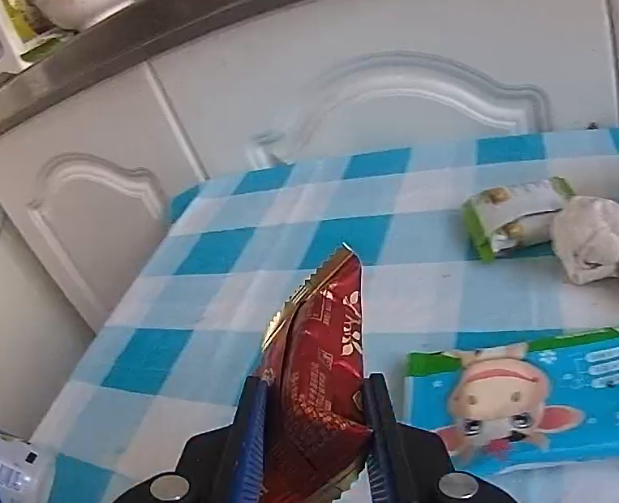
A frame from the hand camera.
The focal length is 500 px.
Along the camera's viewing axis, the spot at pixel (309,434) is 10.5 cm out.
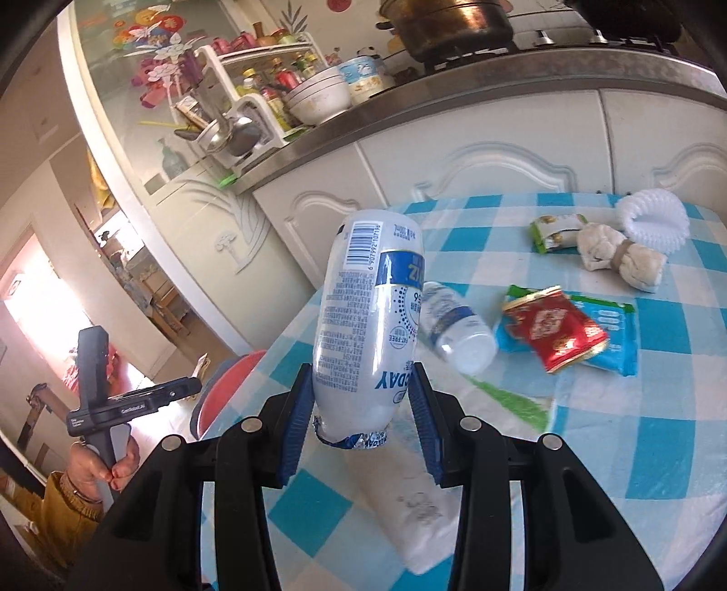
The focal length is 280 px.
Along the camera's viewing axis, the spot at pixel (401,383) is 10.1 cm out.
